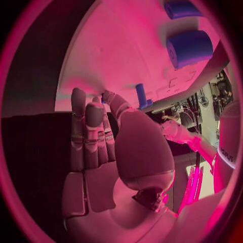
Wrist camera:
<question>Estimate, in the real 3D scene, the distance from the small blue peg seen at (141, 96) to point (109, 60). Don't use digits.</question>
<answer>Eight centimetres</answer>
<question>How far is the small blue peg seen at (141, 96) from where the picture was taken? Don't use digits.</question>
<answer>Twelve centimetres</answer>
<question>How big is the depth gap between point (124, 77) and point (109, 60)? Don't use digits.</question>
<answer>Four centimetres</answer>
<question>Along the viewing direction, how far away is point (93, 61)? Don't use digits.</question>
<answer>Seven centimetres</answer>
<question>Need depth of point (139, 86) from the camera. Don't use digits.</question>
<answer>Twelve centimetres</answer>
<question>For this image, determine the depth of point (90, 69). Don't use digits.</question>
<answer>Seven centimetres</answer>
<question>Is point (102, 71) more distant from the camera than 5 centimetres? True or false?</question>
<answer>True</answer>
